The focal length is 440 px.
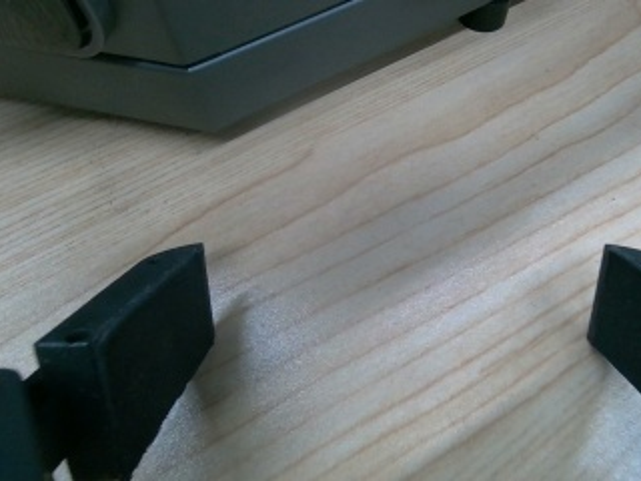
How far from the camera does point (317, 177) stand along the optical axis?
0.344 feet

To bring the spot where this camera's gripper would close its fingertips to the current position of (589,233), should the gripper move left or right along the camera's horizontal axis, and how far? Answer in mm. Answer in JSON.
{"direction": "right", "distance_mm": 42}

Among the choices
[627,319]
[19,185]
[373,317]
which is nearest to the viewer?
[627,319]

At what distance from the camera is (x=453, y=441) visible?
0.249 ft

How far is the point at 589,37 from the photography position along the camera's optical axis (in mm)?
122

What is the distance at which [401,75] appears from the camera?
119 millimetres

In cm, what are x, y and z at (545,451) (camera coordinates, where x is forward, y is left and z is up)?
(7.4, -4.0, -3.8)

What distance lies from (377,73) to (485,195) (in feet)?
0.155

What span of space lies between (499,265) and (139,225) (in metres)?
0.081

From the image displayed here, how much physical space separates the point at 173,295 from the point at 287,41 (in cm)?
5.8

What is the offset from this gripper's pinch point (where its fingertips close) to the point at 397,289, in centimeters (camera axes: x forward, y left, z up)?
(-2.2, 0.3, -0.3)

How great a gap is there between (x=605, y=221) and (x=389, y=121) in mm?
57

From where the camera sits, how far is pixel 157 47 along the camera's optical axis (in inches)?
3.28

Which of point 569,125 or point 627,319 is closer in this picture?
point 627,319

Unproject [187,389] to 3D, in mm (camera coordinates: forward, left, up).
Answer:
(84, 25, -28)

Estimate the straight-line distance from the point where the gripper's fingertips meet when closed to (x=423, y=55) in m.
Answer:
0.062

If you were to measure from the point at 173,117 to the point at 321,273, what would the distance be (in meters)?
0.048

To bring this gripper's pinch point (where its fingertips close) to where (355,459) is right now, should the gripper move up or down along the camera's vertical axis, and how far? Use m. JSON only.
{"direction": "down", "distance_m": 0.031}

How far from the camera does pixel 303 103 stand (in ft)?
0.380

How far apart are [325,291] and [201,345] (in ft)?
0.088

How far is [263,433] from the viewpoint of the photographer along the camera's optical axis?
79mm

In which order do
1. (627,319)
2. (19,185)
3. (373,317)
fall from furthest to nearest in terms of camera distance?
1. (19,185)
2. (373,317)
3. (627,319)

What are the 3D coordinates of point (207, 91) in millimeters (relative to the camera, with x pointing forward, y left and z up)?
(91, 23, 31)

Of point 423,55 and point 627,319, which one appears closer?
point 627,319

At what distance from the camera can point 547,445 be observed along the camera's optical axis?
0.074 m

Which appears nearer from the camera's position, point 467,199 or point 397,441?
point 397,441

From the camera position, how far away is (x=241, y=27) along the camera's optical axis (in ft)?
0.281
